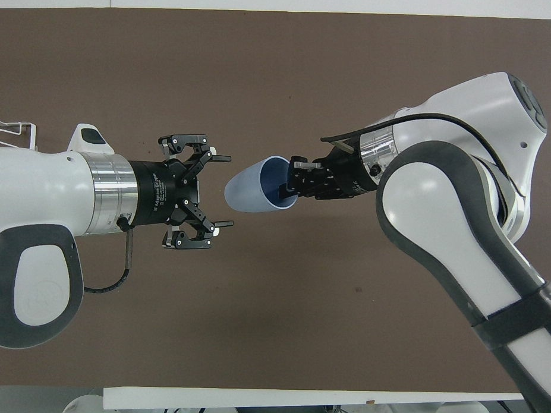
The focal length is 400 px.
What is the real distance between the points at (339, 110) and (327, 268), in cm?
34.0
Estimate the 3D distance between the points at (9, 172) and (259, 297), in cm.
57.9
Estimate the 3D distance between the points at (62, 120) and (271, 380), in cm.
69.5
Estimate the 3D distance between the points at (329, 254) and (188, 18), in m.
0.595
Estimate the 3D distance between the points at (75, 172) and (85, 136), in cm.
7.9
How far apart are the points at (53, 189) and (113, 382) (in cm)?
60.6
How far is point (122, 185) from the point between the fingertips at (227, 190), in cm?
19.2
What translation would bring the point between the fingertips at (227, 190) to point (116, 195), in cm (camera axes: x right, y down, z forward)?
-8.6, 0.9, -17.7
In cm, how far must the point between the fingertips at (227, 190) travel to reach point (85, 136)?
20.2
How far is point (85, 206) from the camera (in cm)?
38.3
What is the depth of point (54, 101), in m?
0.873
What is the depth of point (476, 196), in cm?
31.8
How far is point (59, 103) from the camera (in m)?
0.871
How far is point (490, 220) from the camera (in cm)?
31.7
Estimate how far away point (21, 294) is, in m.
0.334
